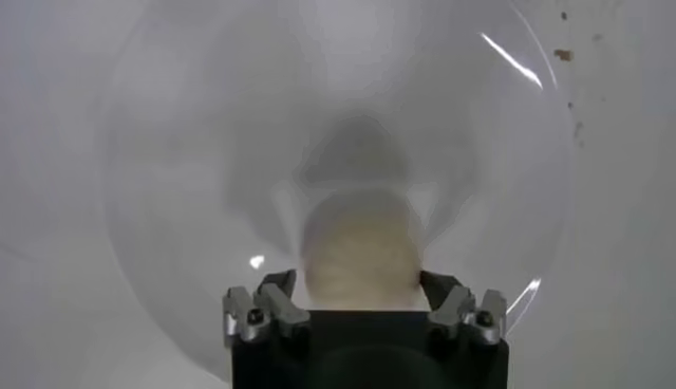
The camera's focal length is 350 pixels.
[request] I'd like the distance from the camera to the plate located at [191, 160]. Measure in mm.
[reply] It's 234 mm away.
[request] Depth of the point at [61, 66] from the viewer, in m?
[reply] I'd estimate 0.229 m.
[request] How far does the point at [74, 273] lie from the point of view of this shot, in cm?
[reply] The camera is 23.5 cm from the point at [74, 273].
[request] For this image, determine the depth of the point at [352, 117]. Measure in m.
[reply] Maybe 0.241 m.
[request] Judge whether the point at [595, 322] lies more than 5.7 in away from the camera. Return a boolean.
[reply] true
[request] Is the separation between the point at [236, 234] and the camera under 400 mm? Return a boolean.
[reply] true
